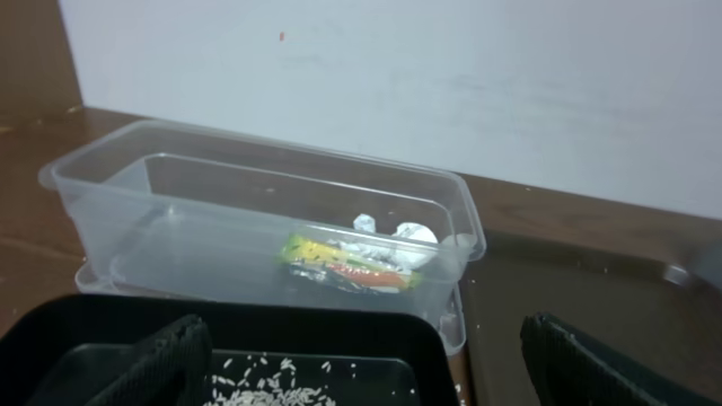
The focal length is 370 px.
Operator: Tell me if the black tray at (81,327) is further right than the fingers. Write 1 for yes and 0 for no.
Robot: 0
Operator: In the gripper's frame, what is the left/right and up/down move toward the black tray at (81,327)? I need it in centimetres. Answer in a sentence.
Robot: Move the gripper 19.6 centimetres left and 11.6 centimetres down.
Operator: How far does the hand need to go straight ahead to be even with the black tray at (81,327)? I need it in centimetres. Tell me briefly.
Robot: Approximately 11.7 centimetres.
